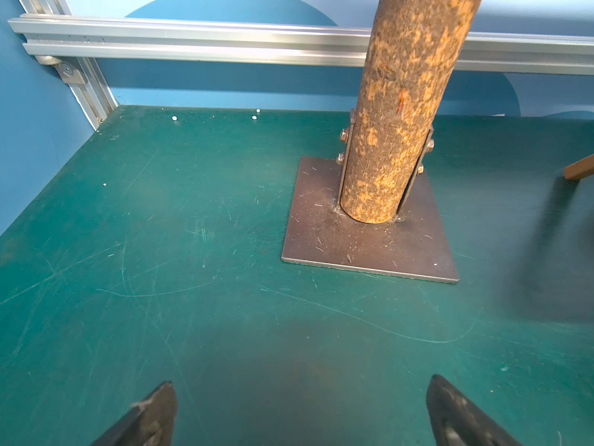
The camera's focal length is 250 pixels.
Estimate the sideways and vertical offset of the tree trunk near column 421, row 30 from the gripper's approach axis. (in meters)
right 0.061 m, up 0.120 m
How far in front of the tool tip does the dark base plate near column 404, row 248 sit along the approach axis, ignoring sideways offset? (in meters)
approximately 0.122 m
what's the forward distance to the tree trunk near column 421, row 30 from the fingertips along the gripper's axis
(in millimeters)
approximately 92 mm
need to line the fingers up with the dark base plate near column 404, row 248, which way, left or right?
right
